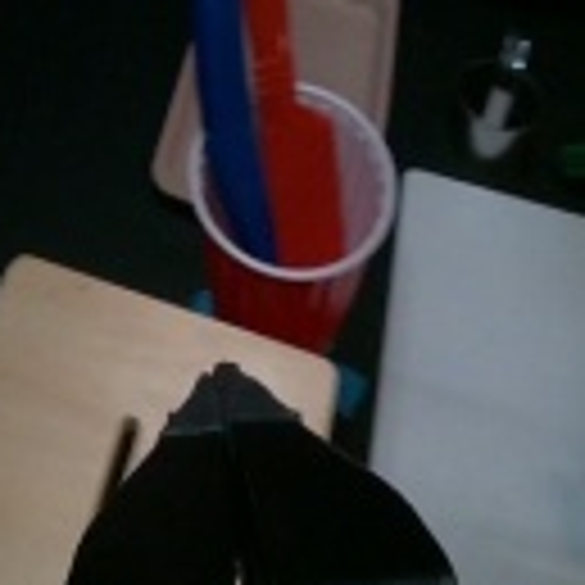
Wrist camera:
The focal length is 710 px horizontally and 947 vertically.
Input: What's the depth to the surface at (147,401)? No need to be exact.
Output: Around 0.27 metres.
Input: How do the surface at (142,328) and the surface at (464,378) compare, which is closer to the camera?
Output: The surface at (142,328).
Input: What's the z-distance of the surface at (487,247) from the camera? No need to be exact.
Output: Around 0.46 metres.
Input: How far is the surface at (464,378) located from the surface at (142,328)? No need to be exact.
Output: Around 0.20 metres.
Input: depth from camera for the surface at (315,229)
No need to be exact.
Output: Around 0.38 metres.
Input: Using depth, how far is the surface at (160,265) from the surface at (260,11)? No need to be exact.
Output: Around 0.15 metres.
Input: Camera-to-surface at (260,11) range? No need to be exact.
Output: Around 0.35 metres.
